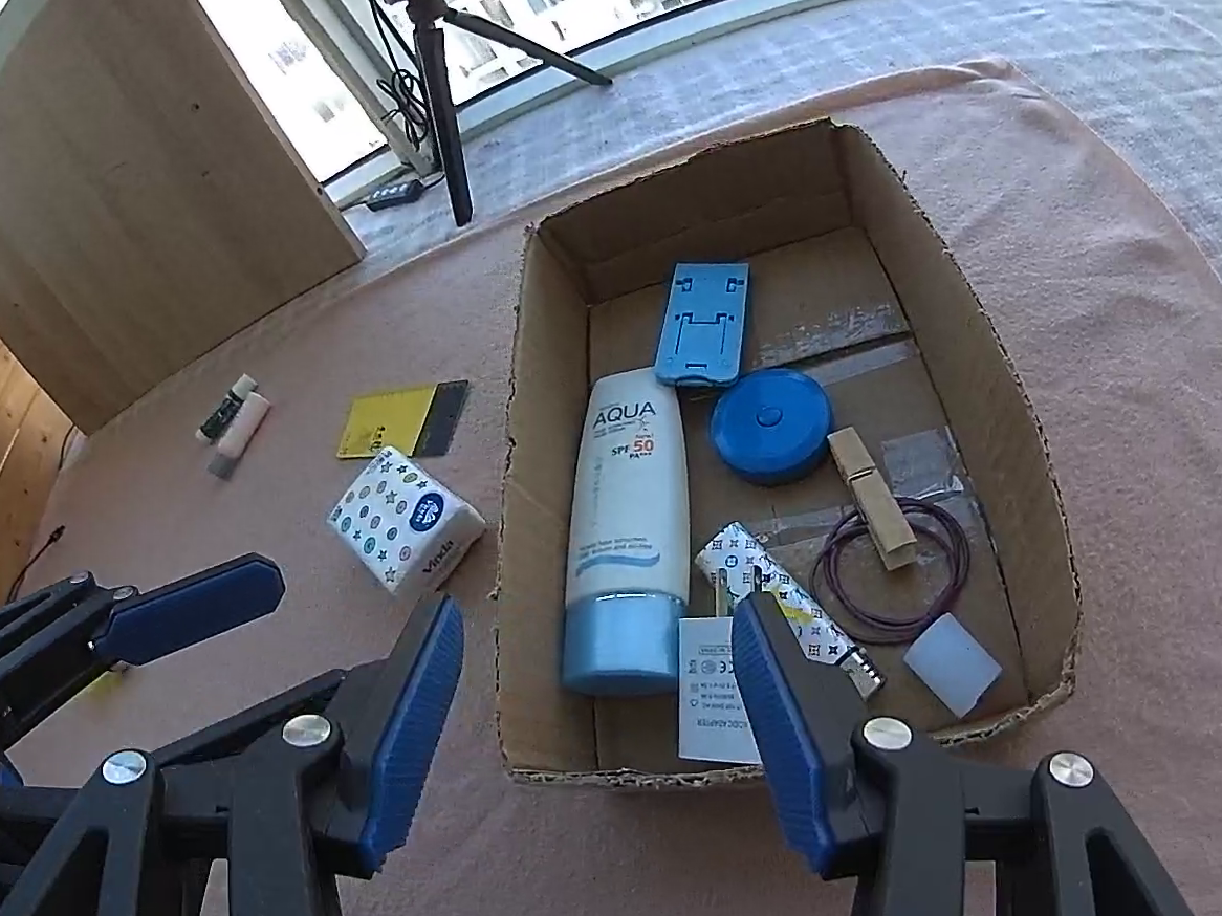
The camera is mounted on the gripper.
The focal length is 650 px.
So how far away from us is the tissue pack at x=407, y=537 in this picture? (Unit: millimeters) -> 287
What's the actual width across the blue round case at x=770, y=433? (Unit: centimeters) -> 5.0
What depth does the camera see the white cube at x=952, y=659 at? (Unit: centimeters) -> 17.4
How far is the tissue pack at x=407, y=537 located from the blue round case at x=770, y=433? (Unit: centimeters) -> 16.7
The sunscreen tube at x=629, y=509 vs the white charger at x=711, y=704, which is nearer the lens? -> white charger
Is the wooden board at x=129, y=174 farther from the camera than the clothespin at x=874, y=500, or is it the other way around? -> wooden board
